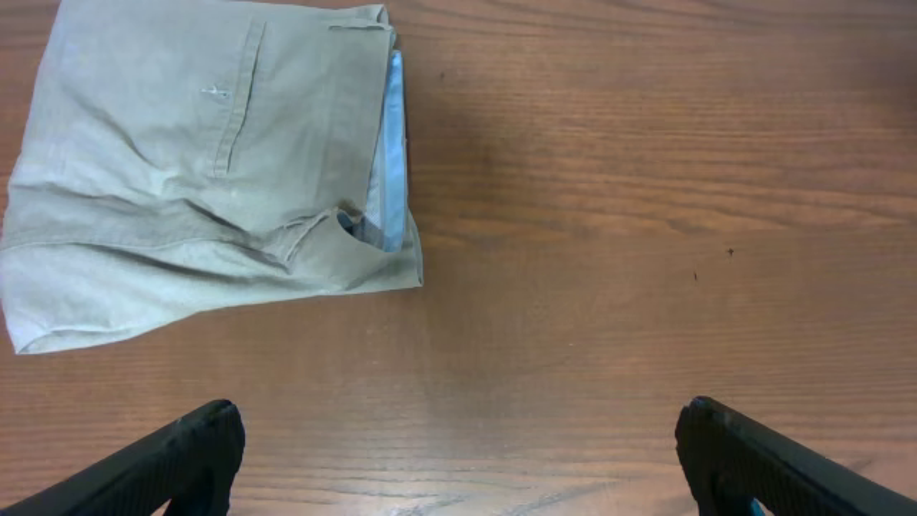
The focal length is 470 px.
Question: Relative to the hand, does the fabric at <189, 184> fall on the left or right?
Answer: Left.

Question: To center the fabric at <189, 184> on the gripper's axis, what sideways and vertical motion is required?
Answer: Left by 20 cm; down by 3 cm.

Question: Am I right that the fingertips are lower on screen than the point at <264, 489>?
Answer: No.

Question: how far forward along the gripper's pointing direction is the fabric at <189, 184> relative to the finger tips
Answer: Approx. 26 cm.

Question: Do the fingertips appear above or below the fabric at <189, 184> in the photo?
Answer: Below.

